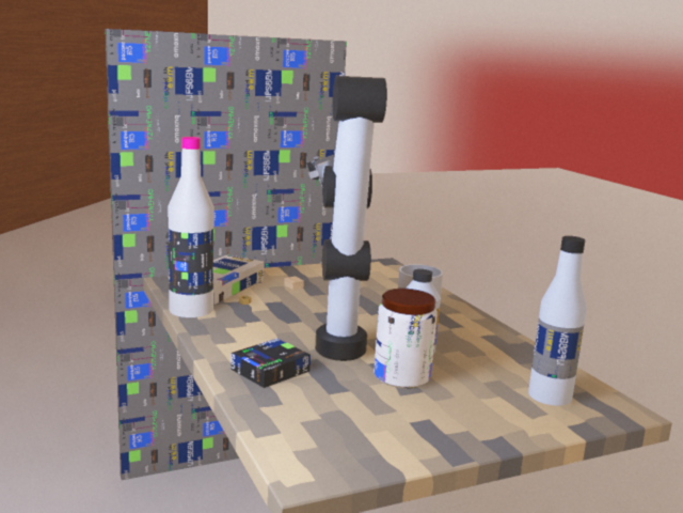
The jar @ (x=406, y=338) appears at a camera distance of 40.2 inches.
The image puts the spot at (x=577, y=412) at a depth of 39.9 inches.
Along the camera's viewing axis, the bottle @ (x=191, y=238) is 48.1 inches out.
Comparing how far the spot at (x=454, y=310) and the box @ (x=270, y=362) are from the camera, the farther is the spot at (x=454, y=310).
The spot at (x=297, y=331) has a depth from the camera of 48.3 inches.
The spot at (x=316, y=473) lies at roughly 32.8 inches from the camera.
